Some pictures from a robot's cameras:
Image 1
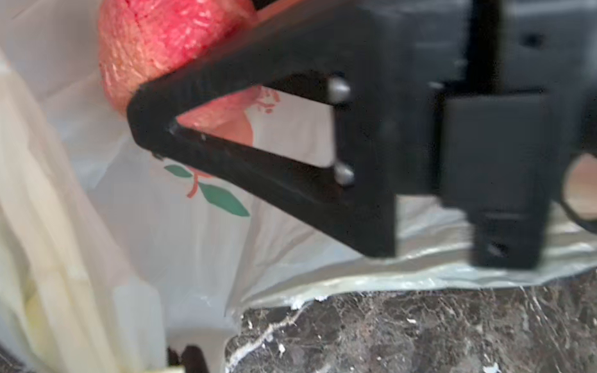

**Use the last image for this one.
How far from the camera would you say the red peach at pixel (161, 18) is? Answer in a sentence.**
The distance from the camera to the red peach at pixel (161, 18) is 0.112 meters.

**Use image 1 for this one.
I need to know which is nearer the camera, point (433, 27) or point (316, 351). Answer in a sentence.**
The nearer to the camera, of point (433, 27) and point (316, 351), is point (433, 27).

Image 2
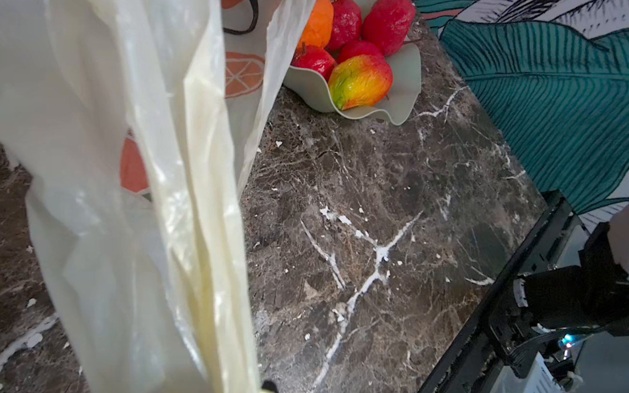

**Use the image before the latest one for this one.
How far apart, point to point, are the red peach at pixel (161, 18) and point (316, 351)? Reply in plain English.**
Straight-line distance, the red peach at pixel (161, 18) to point (316, 351): 0.237 meters.

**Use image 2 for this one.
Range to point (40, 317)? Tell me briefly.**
The distance from the camera to point (40, 317) is 0.171 meters.

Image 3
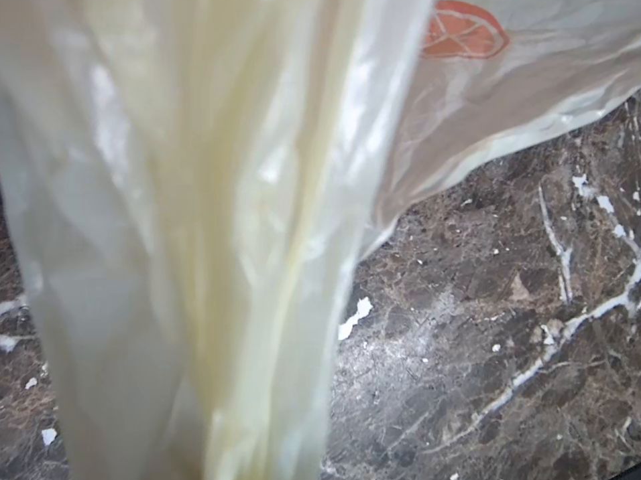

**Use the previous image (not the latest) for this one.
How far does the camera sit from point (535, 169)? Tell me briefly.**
The z-distance from the camera to point (535, 169) is 0.694 meters.

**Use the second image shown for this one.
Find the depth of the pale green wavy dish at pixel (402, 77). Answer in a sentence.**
The camera depth at the pale green wavy dish at pixel (402, 77) is 0.412 meters.

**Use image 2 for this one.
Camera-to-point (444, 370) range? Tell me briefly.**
Point (444, 370) appears at a camera distance of 0.350 meters.

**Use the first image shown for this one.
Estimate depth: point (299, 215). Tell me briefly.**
Point (299, 215) is at a depth of 0.120 meters.

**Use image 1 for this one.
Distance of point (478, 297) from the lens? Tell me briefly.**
The depth of point (478, 297) is 0.358 meters.

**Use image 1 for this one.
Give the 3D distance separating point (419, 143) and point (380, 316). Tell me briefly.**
Straight-line distance, point (419, 143) to point (380, 316): 0.239 meters.

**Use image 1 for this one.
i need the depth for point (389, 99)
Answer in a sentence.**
The estimated depth of point (389, 99) from the camera is 0.097 meters.

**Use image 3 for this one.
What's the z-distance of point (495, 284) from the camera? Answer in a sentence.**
Seen from the camera, point (495, 284) lies at a depth of 0.284 meters.

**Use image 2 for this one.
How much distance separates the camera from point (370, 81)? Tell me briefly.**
Point (370, 81) has a depth from the camera of 0.338 meters.

